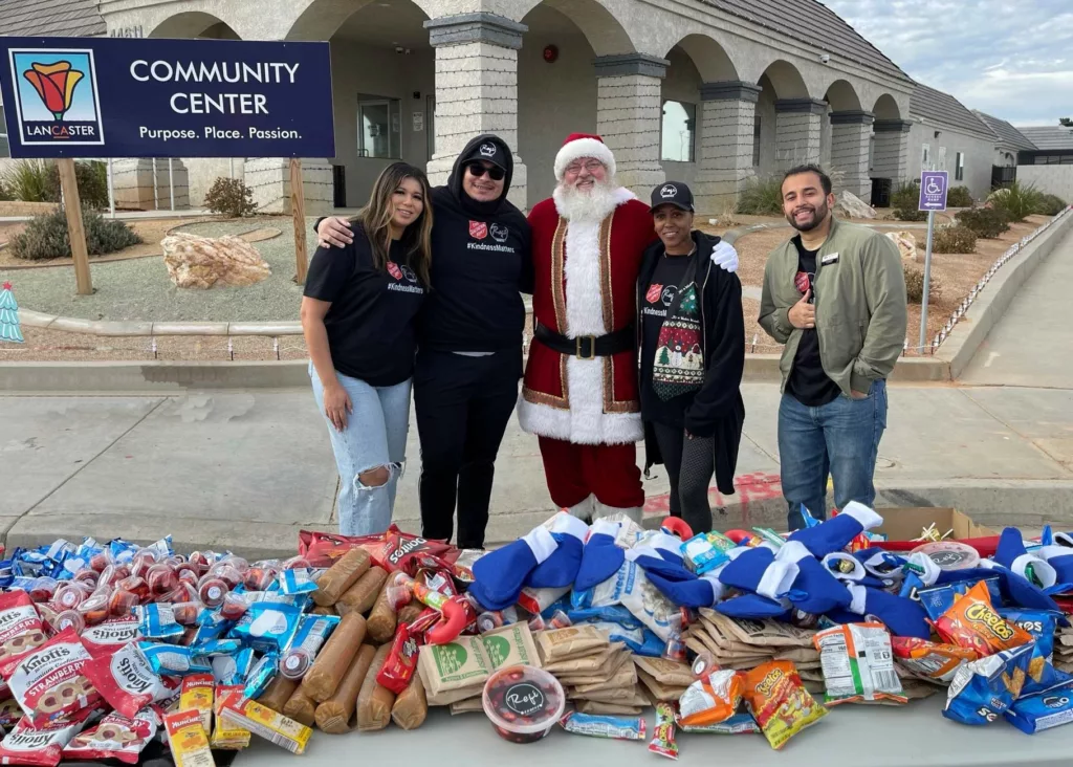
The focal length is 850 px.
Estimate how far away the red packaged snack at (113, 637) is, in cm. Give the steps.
Endpoints: (82, 642), (138, 624)
Physical span ≈ 15.7 cm
Span in pixels = √((138 − 82)² + (642 − 624)²) = 59 px
Distance = focal length × physical span ÷ span in pixels = 850 × 15.7 ÷ 59 = 226.2 cm
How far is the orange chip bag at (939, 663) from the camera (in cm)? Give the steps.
Endpoints: (891, 641), (977, 657)
Physical span ≈ 22.5 cm
Span in pixels = √((977 − 891)² + (657 − 641)²) = 87 px
Distance = focal length × physical span ÷ span in pixels = 850 × 22.5 ÷ 87 = 219.8 cm
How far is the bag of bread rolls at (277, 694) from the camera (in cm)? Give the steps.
Endpoints: (284, 677), (268, 707)
Physical span ≈ 8.5 cm
Span in pixels = √((284 − 268)² + (707 − 677)²) = 34 px
Distance = focal length × physical span ÷ span in pixels = 850 × 8.5 ÷ 34 = 212.5 cm
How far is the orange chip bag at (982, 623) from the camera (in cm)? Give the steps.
Endpoints: (968, 588), (1018, 646)
Physical span ≈ 19.9 cm
Span in pixels = √((1018 − 968)² + (646 − 588)²) = 77 px
Distance = focal length × physical span ÷ span in pixels = 850 × 19.9 ÷ 77 = 219.7 cm
